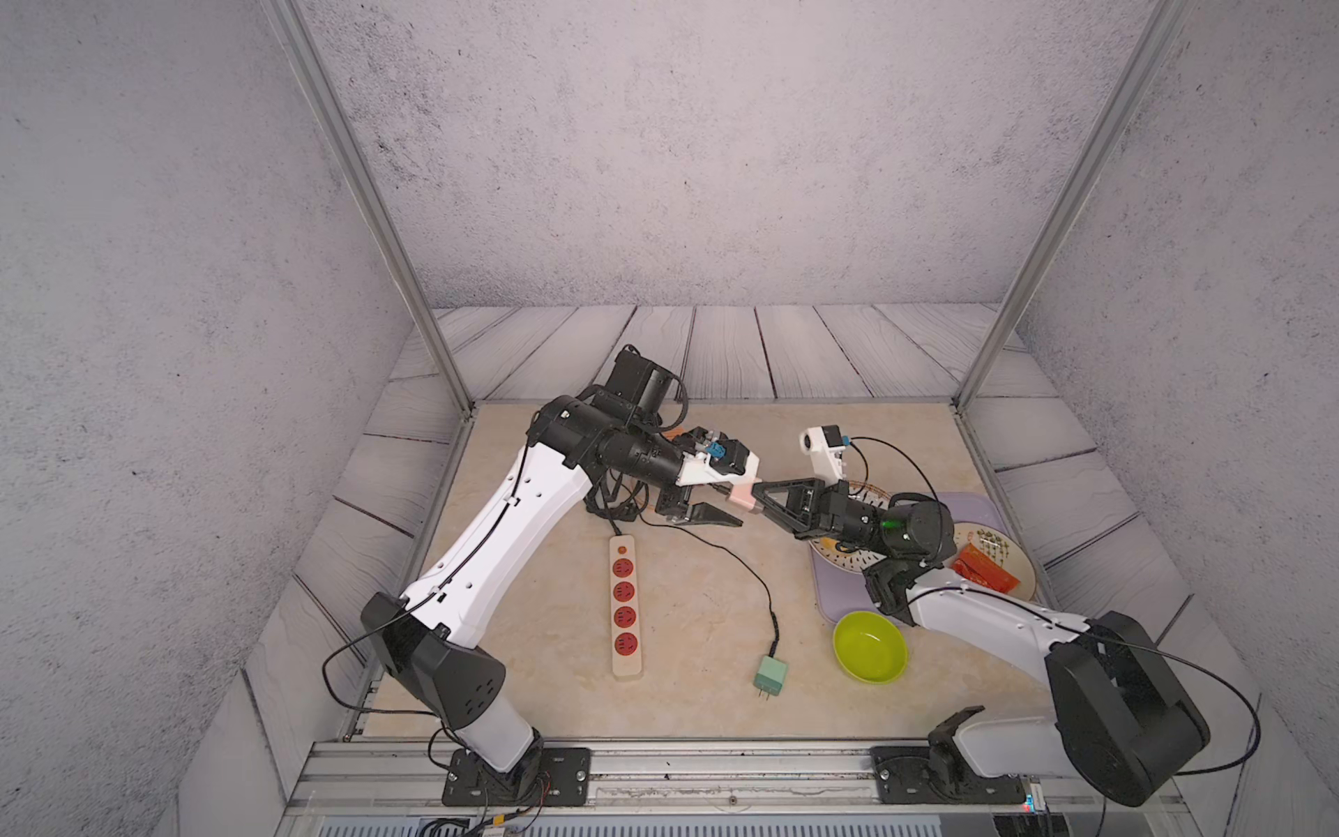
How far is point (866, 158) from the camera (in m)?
0.87
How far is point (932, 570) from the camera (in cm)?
63.1
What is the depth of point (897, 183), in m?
0.90
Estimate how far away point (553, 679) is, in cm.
84.3
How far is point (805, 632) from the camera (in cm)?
88.4
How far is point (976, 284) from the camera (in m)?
1.04
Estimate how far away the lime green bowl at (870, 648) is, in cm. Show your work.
Real size ≈ 11.7 cm
Edge pixels: (840, 624), (900, 672)
Size in pixels = √((900 − 840)² + (672 − 624)²) = 77 px
Focal length ≈ 530 px
Depth = focal length × real size ÷ size in pixels = 530 × 11.7 ÷ 77 = 80.5 cm
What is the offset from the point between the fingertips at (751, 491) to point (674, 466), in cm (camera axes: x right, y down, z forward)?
-9.3, -3.2, -5.2
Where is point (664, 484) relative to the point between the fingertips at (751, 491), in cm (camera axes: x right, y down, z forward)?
-10.4, -1.2, -4.6
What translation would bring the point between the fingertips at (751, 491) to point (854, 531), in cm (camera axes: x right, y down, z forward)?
12.6, 4.8, 0.0
